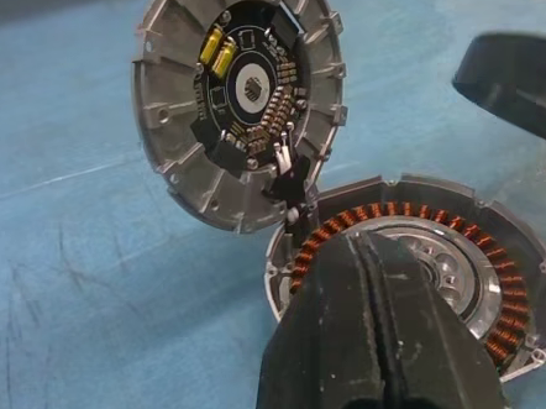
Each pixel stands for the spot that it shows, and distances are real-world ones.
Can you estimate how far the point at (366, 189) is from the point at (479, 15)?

28.2 centimeters

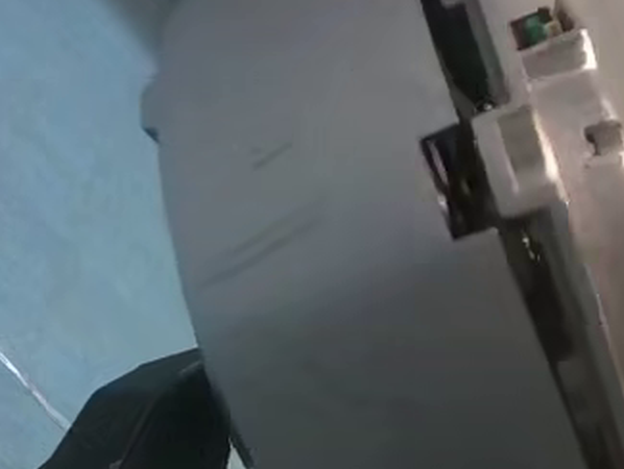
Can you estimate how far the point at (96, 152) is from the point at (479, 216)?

28.1 centimeters

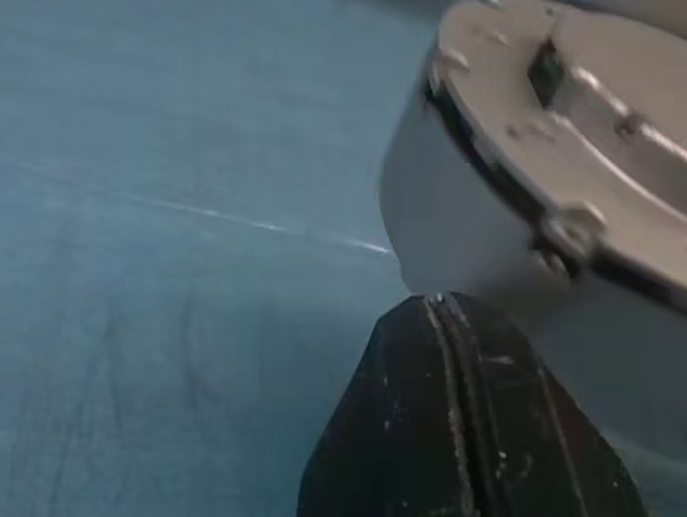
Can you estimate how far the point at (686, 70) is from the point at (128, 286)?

15.2 centimeters

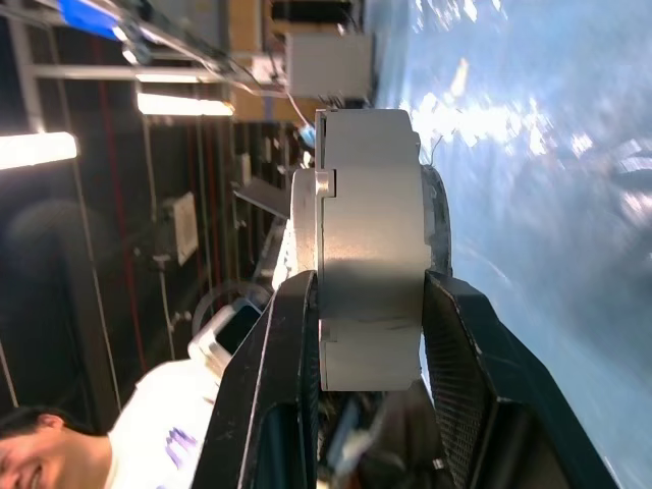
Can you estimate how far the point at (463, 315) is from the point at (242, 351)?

3.9 centimeters

